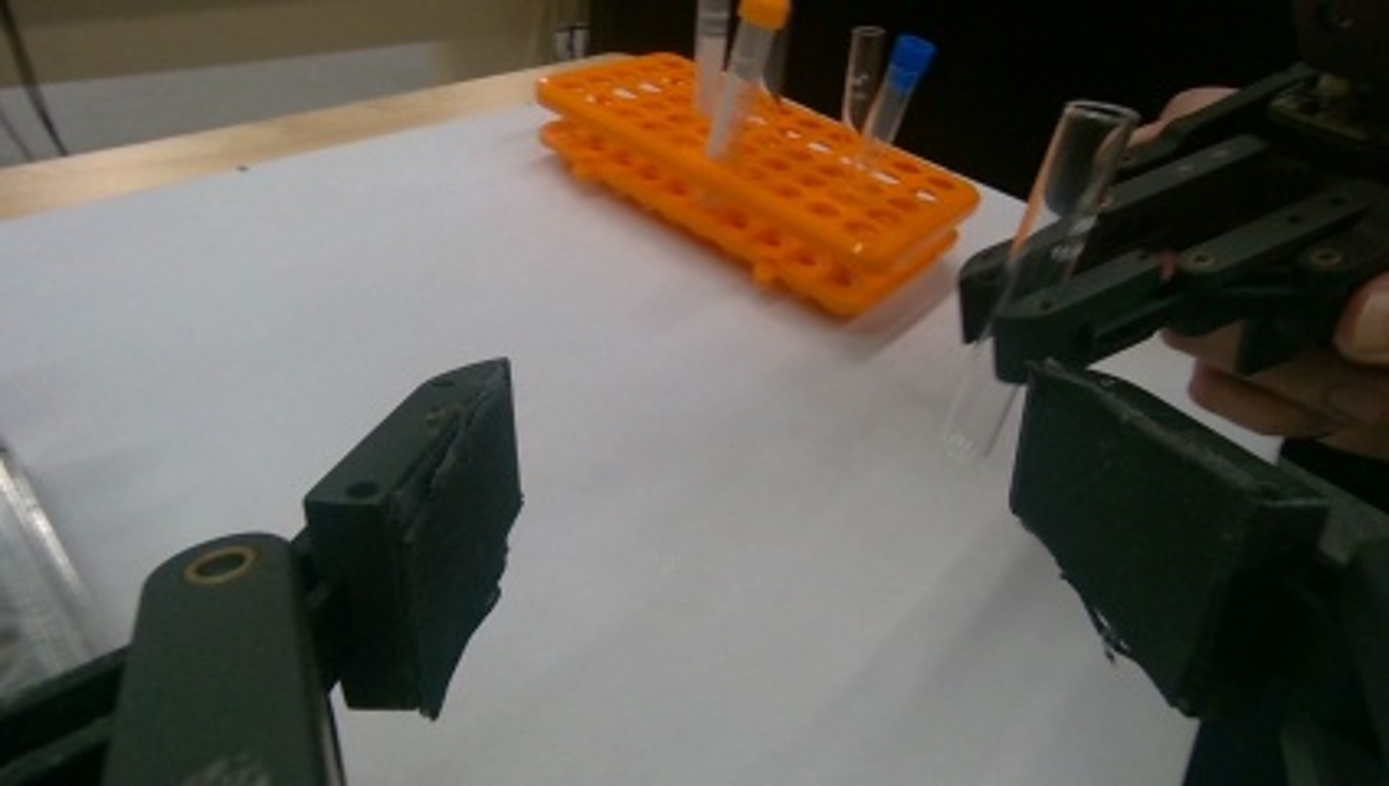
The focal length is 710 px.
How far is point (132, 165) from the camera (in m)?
0.417
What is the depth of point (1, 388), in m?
0.256
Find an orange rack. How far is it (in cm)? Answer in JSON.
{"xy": [837, 224], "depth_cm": 33.7}
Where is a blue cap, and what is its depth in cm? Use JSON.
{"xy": [912, 50], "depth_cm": 30.3}
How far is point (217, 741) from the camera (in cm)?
4.7
